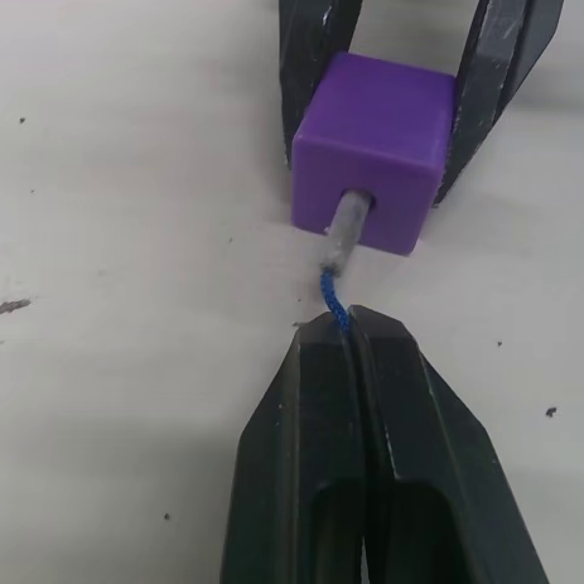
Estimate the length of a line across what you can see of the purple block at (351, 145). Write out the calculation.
Physical size: about 2.8 cm
Opposite edges: (296, 132), (443, 169)
Size in pixels = sqrt((443 - 296)^2 + (169 - 132)^2) = 152 px
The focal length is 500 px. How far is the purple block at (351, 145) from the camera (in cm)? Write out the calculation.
Depth = focal length * physical size / size in pixels = 500 * 2.8 / 152 = 9.2 cm
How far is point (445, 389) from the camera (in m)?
0.07
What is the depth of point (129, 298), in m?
0.10
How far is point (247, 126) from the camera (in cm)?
12.9
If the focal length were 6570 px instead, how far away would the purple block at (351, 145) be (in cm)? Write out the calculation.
Depth = focal length * physical size / size in pixels = 6570 * 2.8 / 152 = 121.0 cm
